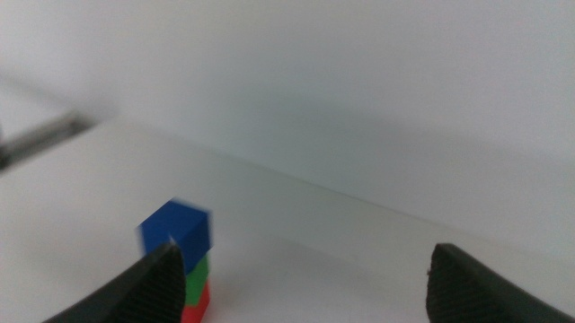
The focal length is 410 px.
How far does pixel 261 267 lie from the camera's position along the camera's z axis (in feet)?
1.838

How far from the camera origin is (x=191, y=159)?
2.600 ft

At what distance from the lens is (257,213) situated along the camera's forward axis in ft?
2.157

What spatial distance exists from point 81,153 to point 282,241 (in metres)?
0.454

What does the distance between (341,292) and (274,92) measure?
34.4 cm

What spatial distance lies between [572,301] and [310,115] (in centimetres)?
44.6

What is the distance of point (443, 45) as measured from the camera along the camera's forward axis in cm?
53.2

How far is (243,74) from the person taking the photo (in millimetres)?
708

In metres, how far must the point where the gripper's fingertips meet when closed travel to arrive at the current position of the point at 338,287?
0.441

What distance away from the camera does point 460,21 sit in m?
0.509

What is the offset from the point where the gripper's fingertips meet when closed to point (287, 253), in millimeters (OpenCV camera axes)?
(1, 98, 467)

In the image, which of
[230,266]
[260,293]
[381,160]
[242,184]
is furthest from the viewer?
[242,184]

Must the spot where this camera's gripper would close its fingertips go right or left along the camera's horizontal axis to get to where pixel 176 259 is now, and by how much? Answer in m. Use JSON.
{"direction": "left", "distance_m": 0.035}

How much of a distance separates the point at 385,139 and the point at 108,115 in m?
0.652

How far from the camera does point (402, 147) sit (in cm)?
62.6

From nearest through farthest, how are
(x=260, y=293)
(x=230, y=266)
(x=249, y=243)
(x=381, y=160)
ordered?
(x=260, y=293), (x=230, y=266), (x=249, y=243), (x=381, y=160)

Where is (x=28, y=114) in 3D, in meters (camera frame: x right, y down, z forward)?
(-0.579, -0.113, 0.931)

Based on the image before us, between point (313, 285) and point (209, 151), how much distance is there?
390 mm

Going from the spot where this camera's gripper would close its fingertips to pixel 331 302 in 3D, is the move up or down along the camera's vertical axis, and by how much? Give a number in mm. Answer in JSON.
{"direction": "down", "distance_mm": 144}

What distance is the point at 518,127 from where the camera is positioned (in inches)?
20.98

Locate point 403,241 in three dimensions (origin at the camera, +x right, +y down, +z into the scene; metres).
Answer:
(0.184, 0.118, 0.614)

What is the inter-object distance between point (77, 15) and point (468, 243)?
0.859 metres

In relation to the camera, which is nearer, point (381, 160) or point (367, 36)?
point (367, 36)

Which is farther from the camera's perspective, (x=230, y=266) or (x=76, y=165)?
(x=76, y=165)

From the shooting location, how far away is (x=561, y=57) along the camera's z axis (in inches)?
18.66

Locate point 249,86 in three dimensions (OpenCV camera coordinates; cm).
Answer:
(-5.7, -13.6, 71.3)

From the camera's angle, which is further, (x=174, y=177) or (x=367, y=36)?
(x=174, y=177)
